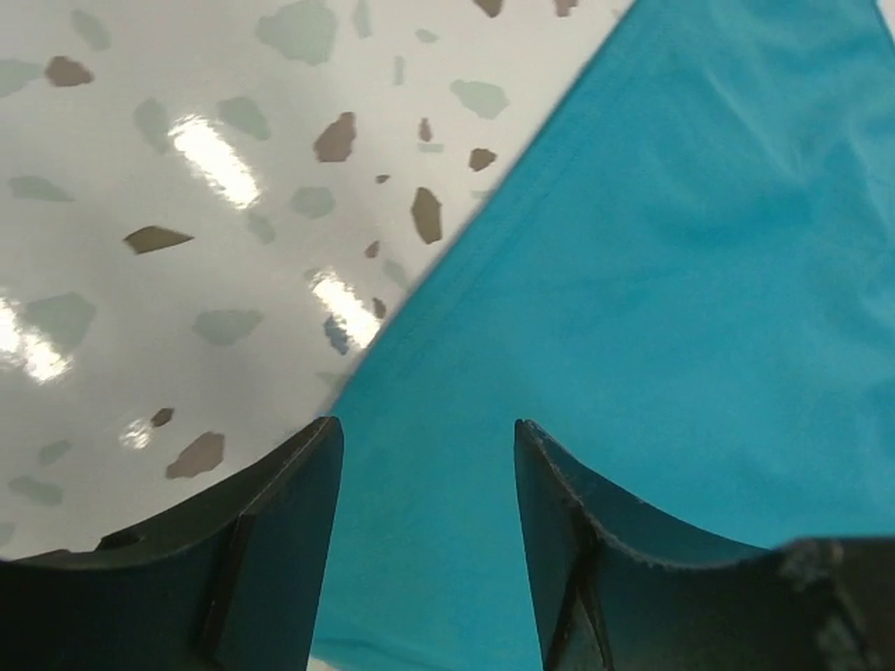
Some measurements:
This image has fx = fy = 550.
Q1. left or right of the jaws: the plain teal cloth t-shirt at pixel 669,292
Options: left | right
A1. right

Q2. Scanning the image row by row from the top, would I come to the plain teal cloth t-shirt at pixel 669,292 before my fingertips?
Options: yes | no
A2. yes

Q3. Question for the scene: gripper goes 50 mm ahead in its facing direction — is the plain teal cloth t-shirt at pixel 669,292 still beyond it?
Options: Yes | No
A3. Yes

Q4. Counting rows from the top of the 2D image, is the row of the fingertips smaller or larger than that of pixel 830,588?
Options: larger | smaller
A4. smaller

